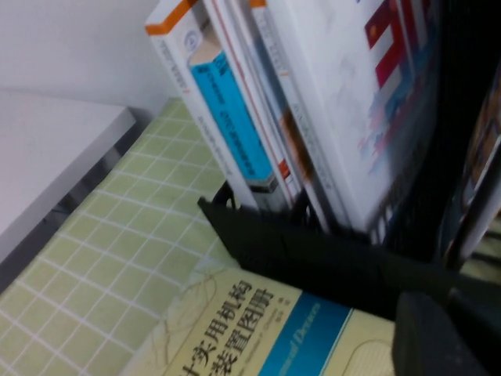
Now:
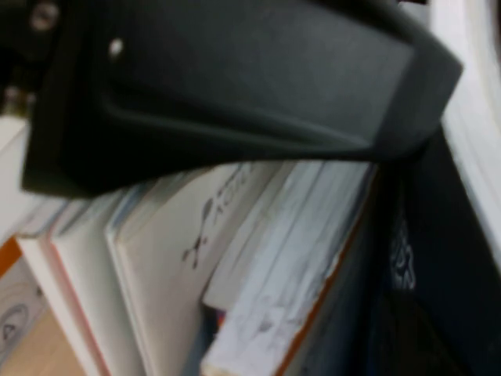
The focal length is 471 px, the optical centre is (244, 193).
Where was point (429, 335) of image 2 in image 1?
on the gripper
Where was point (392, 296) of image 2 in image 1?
on the gripper
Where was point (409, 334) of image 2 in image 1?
on the gripper
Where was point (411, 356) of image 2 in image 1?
on the gripper
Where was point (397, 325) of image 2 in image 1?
on the gripper
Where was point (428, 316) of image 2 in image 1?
on the gripper
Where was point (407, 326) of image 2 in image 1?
on the gripper
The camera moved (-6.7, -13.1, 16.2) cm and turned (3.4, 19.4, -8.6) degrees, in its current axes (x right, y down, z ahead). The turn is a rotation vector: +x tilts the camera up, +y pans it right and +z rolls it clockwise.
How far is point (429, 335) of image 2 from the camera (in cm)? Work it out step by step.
Same point in image 1: it moves with the camera, so can't triangulate
Depth by eye ~ 8.9 cm
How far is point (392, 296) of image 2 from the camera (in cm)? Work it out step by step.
Same point in image 1: it moves with the camera, so can't triangulate
Depth by eye ~ 10.8 cm
